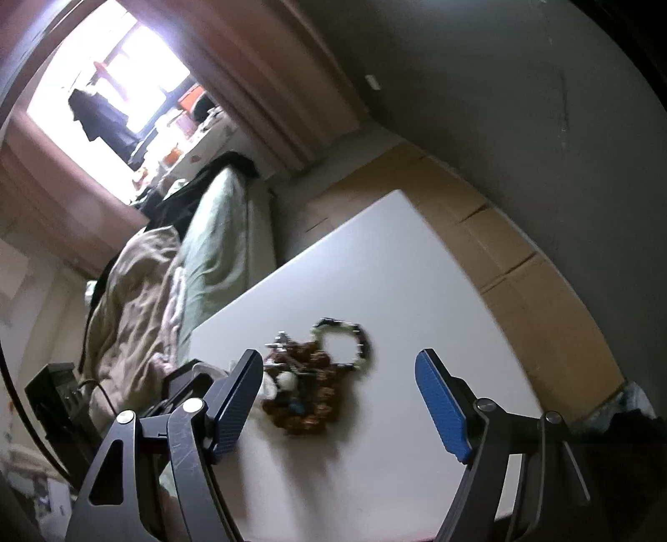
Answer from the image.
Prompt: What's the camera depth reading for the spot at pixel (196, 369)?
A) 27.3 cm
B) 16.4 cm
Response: A) 27.3 cm

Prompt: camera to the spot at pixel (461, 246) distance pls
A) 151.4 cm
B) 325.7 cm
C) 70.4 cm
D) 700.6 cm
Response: C) 70.4 cm

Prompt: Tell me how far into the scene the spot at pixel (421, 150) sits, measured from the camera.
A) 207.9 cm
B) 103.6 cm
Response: B) 103.6 cm

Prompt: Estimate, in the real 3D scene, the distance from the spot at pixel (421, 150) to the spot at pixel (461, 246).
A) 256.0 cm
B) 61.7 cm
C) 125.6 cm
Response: B) 61.7 cm

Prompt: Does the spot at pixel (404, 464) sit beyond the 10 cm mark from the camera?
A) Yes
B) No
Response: A) Yes

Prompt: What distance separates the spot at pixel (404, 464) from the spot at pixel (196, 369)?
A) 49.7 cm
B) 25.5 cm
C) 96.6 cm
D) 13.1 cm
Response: B) 25.5 cm

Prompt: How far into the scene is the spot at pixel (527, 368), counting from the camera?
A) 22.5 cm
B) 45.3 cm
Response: B) 45.3 cm

